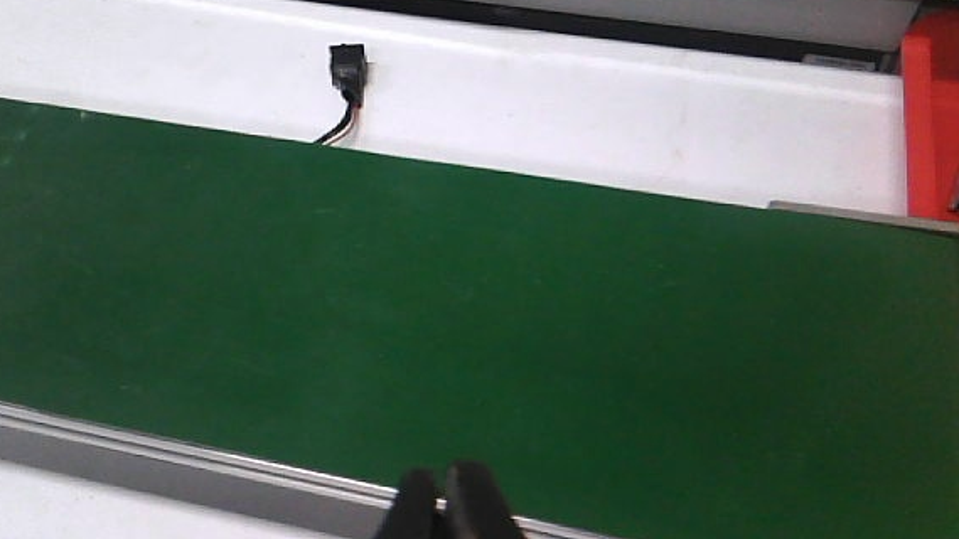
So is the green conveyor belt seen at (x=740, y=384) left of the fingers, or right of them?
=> right
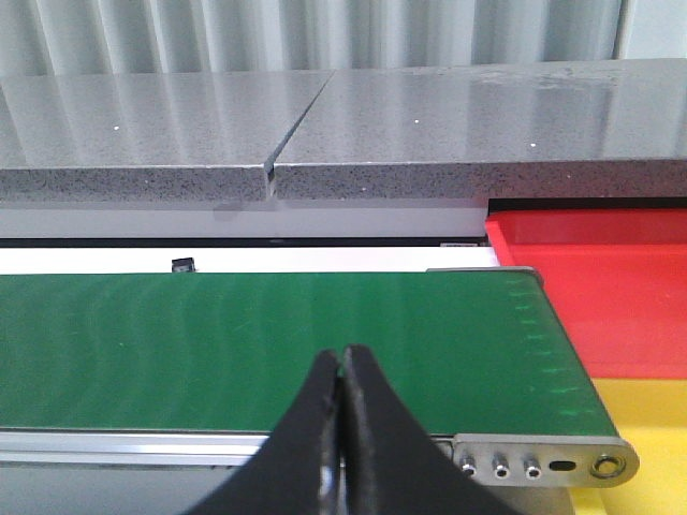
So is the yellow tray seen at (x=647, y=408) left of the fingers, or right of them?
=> right
